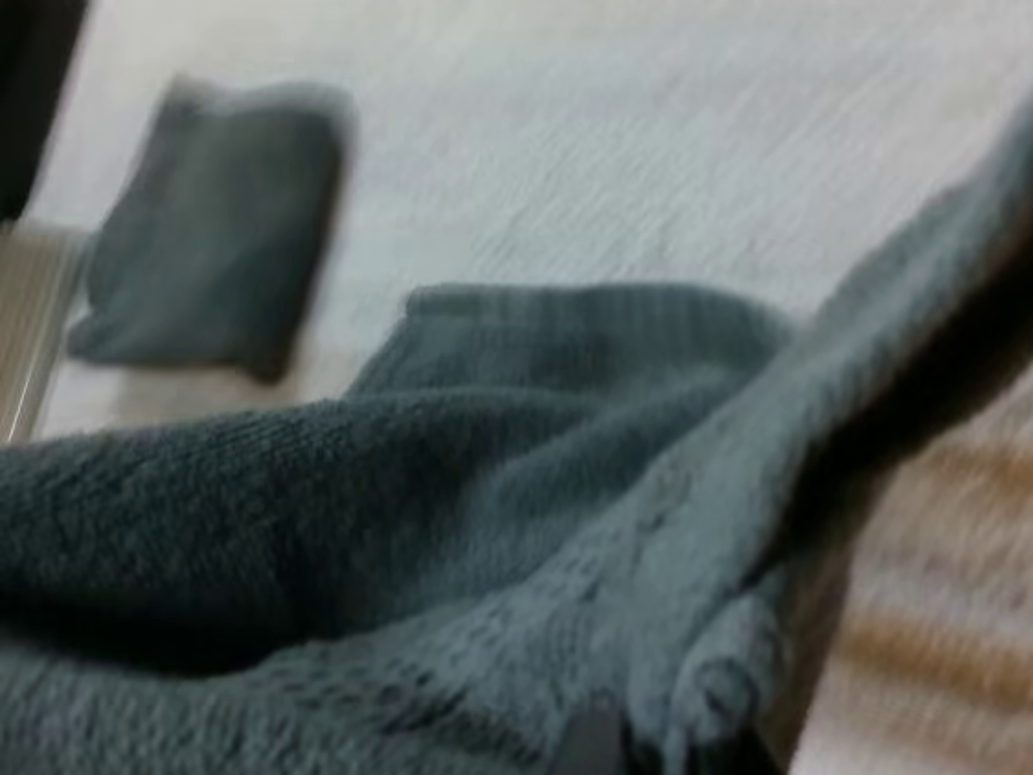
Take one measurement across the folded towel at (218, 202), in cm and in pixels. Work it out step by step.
Actual size ≈ 13.5 cm
Opposite edges: (181, 368), (244, 92)
Apparent size = sqrt((244 - 181)^2 + (368 - 92)^2) = 283 px
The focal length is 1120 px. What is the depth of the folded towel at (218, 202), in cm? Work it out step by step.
Distance from the camera = focal length * actual size / apparent size = 1120 * 13.5 / 283 = 53.4 cm
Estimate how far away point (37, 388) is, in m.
0.583
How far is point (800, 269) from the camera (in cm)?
38.9
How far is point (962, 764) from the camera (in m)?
0.339
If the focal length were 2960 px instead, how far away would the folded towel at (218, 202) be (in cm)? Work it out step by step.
Distance from the camera = focal length * actual size / apparent size = 2960 * 13.5 / 283 = 141.2 cm
